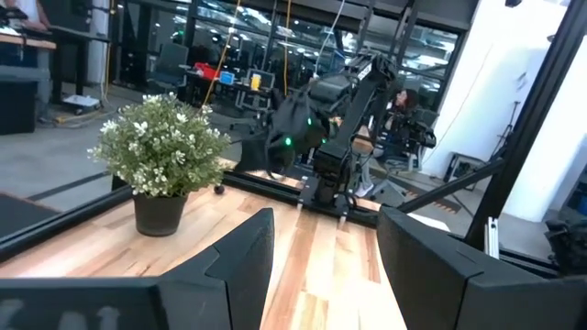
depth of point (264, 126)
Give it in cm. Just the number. 58
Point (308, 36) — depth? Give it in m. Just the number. 4.30
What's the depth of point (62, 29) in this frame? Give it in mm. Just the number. 3432
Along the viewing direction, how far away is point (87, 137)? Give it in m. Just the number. 3.30
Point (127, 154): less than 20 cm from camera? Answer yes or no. no
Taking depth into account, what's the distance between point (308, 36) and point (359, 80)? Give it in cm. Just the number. 404
